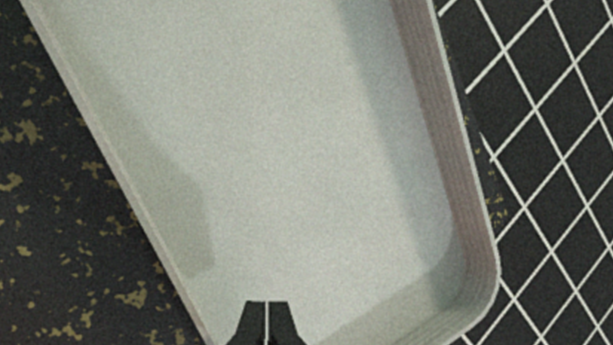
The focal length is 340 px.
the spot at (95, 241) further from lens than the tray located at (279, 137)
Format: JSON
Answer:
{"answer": false}
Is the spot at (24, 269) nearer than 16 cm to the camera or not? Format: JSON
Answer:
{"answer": true}
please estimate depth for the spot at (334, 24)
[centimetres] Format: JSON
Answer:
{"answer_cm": 14.6}
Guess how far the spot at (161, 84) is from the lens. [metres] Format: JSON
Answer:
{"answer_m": 0.118}
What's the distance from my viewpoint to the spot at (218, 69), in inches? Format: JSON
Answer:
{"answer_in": 5.0}
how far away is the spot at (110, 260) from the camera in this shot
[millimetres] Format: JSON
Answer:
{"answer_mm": 113}
